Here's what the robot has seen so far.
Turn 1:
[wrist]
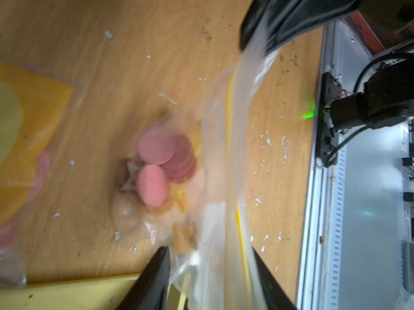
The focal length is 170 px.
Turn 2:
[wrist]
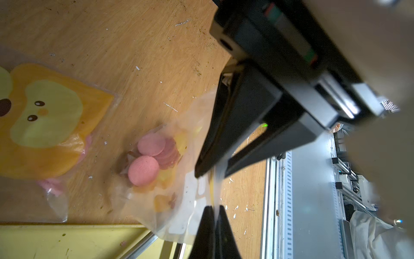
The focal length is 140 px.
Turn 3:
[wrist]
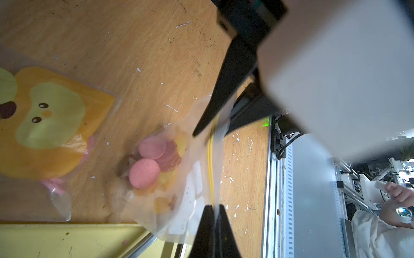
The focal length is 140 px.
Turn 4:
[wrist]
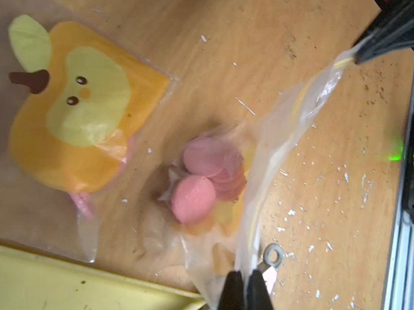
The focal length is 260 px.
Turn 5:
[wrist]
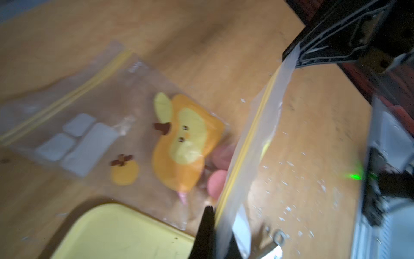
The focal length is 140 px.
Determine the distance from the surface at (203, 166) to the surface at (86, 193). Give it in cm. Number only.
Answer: 15.3
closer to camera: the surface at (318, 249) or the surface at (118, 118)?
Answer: surface at (118, 118)
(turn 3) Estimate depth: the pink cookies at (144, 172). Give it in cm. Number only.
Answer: 21.8
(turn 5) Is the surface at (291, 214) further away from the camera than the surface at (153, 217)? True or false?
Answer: True.
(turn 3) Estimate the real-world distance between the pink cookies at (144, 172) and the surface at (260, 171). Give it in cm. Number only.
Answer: 30.8
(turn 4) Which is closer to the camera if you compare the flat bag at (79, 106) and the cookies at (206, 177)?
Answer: flat bag
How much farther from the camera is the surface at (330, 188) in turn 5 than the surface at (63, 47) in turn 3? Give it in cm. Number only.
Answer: 12.9
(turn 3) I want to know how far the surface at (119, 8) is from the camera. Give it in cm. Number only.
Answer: 27.8
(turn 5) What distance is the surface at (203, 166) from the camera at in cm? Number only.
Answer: 23.7
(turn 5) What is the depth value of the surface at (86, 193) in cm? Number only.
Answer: 17.6
